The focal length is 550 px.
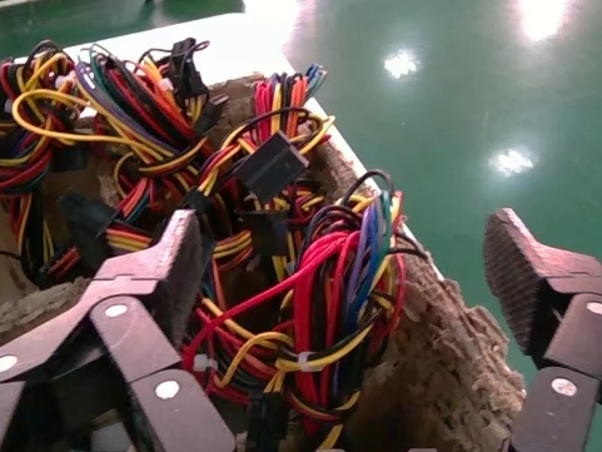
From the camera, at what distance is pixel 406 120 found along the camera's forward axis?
1815 millimetres

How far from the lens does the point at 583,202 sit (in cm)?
150.1

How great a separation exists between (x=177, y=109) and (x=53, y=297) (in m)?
0.095

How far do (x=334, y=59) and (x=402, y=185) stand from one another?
0.777 meters

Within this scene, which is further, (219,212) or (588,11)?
(588,11)

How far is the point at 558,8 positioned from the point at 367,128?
1215 mm

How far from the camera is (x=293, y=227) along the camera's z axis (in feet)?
0.724

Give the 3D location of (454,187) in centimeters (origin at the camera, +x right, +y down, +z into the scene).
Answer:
(44.5, -11.3, 157.3)

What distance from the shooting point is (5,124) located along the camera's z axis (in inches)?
9.59

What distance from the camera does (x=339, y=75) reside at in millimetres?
2037

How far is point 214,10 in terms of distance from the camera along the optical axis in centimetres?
251.6

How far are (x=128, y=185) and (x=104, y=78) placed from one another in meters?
0.058

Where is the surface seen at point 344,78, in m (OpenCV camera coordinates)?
(0.164, -0.553, 2.025)

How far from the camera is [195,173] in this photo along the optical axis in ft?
0.828

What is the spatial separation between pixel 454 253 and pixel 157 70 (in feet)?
4.119

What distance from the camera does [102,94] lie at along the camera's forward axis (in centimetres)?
22.6

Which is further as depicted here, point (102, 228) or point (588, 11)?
point (588, 11)

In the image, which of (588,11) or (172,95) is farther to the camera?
(588,11)

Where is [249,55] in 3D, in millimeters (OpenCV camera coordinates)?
(-80, -268, 850)

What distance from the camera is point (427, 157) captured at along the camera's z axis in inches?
65.99

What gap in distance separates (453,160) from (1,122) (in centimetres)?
154.2
